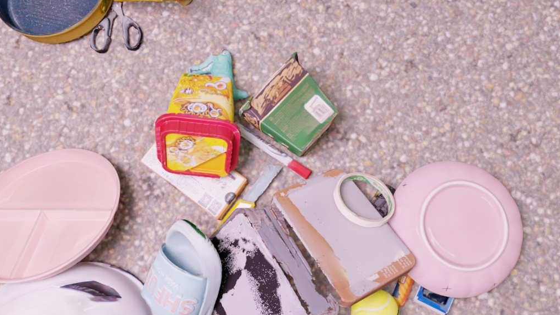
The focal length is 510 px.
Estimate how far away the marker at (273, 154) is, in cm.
78.0
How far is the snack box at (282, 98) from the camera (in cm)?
74.1
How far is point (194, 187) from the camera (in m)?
0.762
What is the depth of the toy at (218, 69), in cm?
80.4
